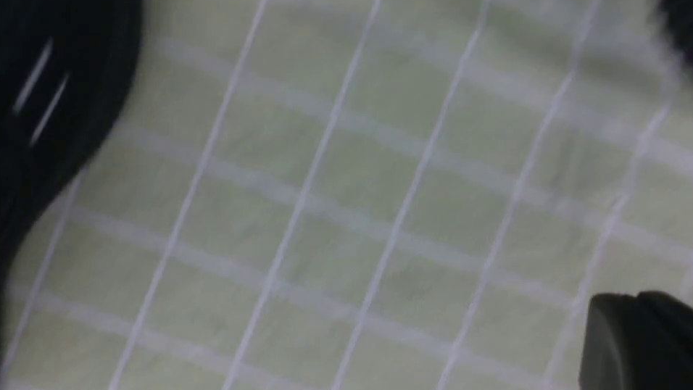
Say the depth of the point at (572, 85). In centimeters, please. ~30.6 cm
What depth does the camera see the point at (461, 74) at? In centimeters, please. ~30.3 cm
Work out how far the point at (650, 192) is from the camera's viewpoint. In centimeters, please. ~31.2 cm
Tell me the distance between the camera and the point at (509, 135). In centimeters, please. ~30.7 cm
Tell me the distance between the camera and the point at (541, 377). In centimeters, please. ~31.6 cm
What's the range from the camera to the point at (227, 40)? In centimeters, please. ~29.8 cm
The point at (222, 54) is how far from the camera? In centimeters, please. ~29.9 cm
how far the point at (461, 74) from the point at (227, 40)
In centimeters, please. ~10.8 cm
